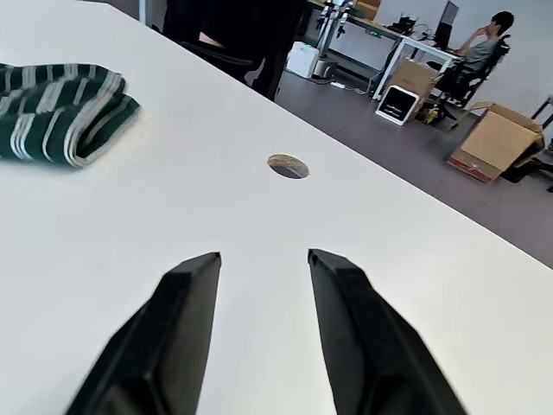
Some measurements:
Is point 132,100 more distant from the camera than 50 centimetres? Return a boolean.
false
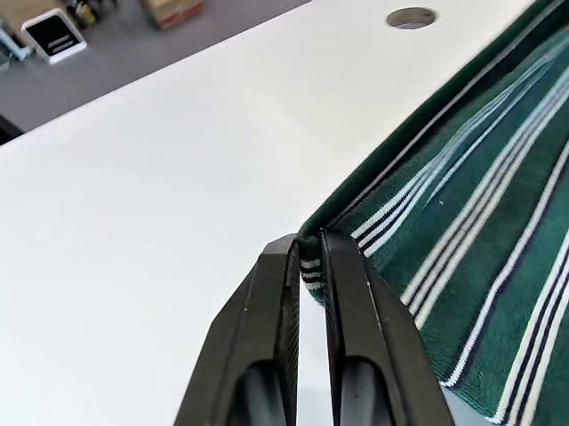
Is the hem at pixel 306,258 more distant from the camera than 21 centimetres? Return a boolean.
false
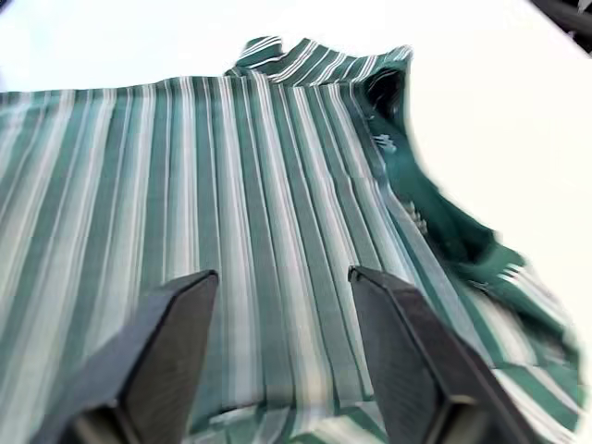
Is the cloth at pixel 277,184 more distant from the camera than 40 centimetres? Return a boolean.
false
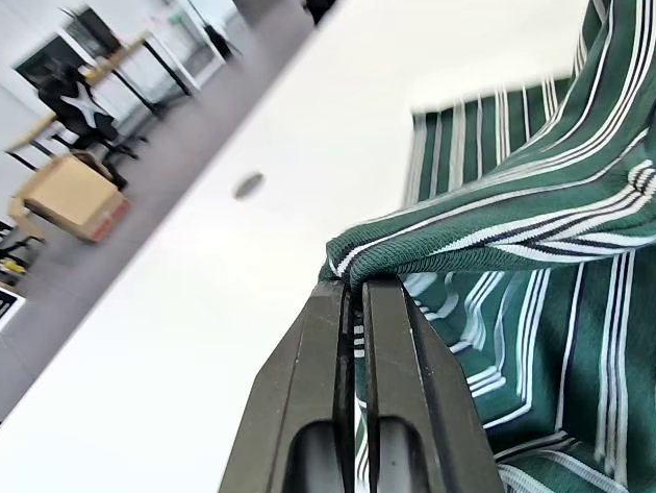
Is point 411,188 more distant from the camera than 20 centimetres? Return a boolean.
true
